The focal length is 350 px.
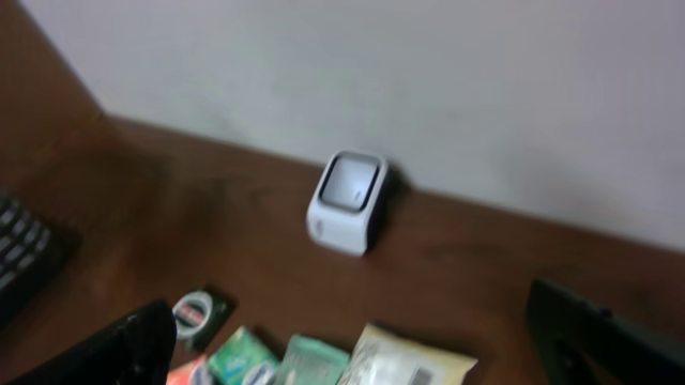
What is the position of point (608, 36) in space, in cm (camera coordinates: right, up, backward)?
(23.4, 13.4, -29.9)

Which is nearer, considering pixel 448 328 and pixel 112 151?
pixel 448 328

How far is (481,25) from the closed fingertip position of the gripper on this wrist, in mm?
346

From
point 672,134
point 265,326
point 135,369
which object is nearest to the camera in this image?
point 135,369

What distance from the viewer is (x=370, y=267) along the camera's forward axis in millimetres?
467

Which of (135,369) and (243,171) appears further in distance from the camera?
(243,171)

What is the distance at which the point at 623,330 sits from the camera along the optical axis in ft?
0.208

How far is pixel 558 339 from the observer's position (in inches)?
3.13

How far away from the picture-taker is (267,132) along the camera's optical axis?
63.4 cm

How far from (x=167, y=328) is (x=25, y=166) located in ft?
3.241

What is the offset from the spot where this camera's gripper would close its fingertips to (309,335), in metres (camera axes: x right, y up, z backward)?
(-0.035, -0.139, -0.323)

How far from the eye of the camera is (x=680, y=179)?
352 millimetres

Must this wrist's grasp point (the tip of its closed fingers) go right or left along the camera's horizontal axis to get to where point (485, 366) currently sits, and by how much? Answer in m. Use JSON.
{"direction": "right", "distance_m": 0.154}

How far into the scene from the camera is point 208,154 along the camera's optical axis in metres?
0.702

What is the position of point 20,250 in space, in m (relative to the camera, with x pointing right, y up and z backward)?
(-0.463, -0.087, -0.500)

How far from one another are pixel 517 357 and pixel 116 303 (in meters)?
0.526

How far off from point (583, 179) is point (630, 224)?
0.085 meters

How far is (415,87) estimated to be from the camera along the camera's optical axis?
0.424 meters

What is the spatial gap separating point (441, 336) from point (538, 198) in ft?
0.726

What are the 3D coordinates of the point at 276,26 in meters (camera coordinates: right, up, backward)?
(-0.083, 0.219, -0.458)

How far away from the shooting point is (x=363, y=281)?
45.4 cm

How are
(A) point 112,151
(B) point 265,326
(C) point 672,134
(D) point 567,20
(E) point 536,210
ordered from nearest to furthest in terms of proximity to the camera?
(D) point 567,20 < (C) point 672,134 < (B) point 265,326 < (E) point 536,210 < (A) point 112,151

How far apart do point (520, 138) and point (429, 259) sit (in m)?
0.186

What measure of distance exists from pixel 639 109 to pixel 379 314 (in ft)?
1.118

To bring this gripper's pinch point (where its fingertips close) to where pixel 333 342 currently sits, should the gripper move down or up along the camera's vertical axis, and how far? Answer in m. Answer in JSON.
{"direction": "down", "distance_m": 0.144}

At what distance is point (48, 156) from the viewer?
80.4 centimetres

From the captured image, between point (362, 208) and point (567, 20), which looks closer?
point (567, 20)
